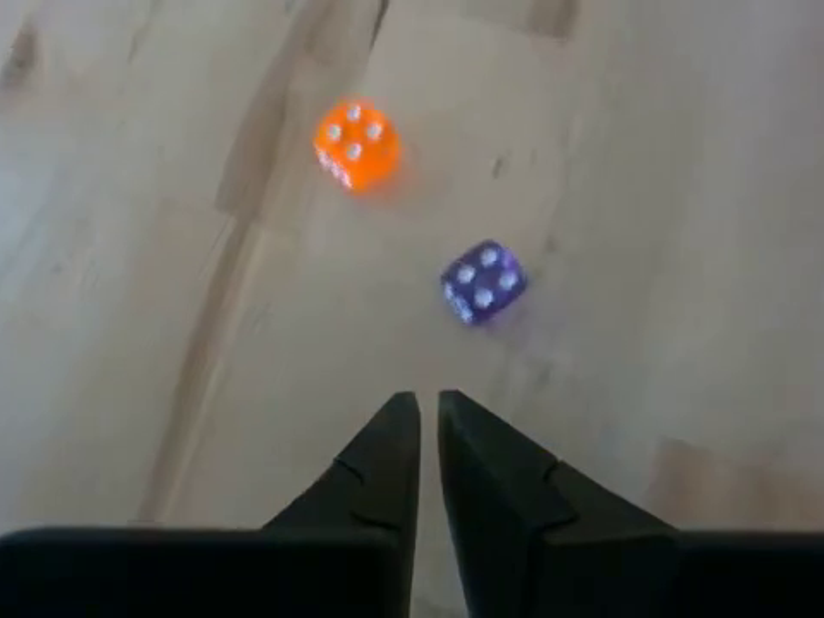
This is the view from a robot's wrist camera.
Using pixel coordinates with the origin at the top-left corner, does the tiny purple die at [481, 284] have a larger x value than the tiny orange die at [354, 145]? Yes.
Facing the camera, which way do I nudge the tiny purple die at [481, 284] so it gets nearer the tiny orange die at [354, 145], my left or right? Right.
